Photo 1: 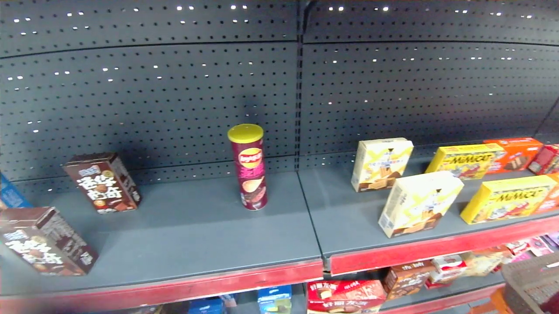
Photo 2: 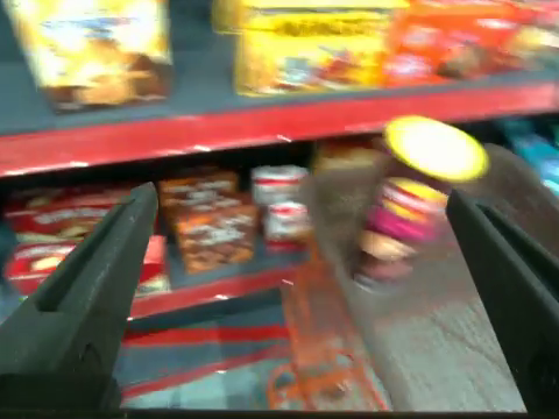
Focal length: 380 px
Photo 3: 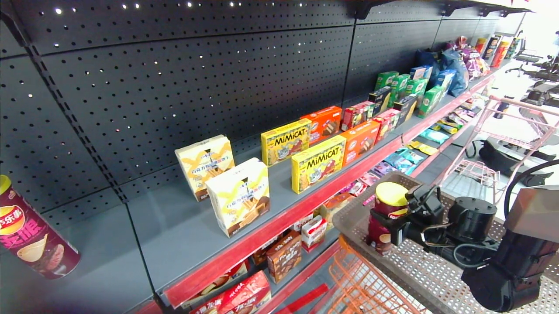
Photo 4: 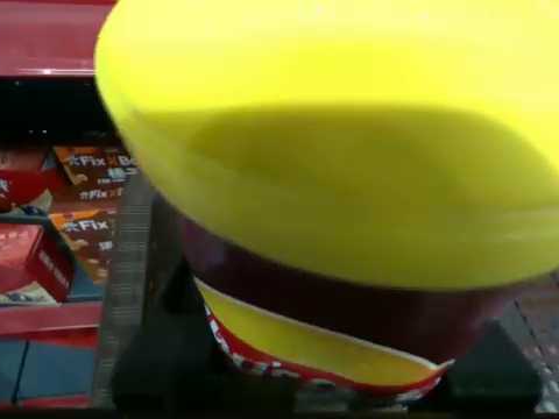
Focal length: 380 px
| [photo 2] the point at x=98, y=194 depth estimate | 25 inches |
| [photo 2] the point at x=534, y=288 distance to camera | 3 inches |
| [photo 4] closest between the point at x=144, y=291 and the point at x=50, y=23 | the point at x=144, y=291 |
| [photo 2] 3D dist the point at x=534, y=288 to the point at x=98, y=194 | 26 inches |
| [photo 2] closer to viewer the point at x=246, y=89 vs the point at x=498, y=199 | the point at x=246, y=89 |
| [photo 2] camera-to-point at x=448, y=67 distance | 22 inches |
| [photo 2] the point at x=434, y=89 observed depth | 22 inches |
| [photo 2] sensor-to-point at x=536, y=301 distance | 3 inches |
